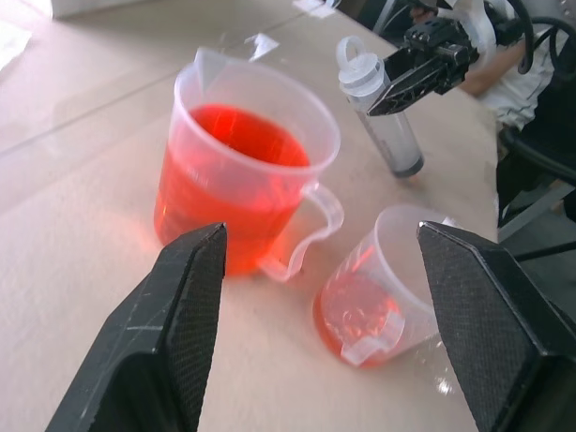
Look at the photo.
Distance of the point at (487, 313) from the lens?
Approximately 6.8 cm.

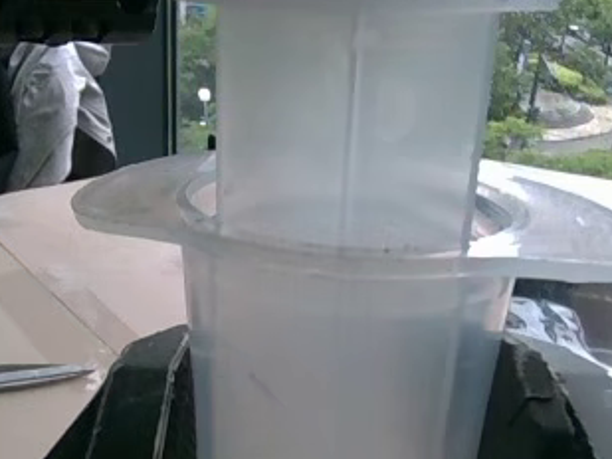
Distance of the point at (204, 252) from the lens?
Approximately 7.8 cm.

